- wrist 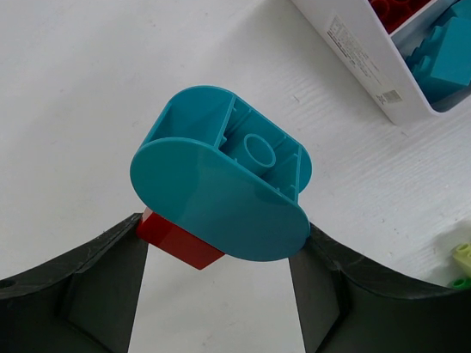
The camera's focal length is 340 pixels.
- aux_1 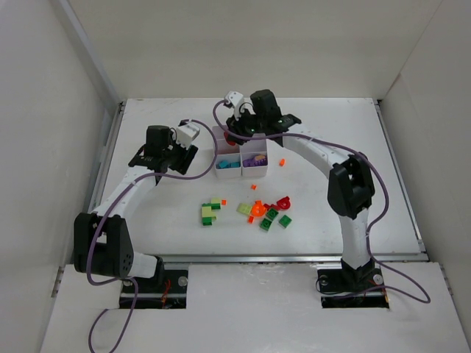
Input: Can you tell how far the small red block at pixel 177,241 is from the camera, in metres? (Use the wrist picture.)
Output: 0.127 m.
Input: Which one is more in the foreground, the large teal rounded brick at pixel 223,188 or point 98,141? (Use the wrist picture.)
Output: The large teal rounded brick at pixel 223,188.
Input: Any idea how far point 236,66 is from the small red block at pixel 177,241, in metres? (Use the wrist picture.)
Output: 0.176 m.
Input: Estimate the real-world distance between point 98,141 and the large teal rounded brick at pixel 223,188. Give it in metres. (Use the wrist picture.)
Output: 0.224 m.
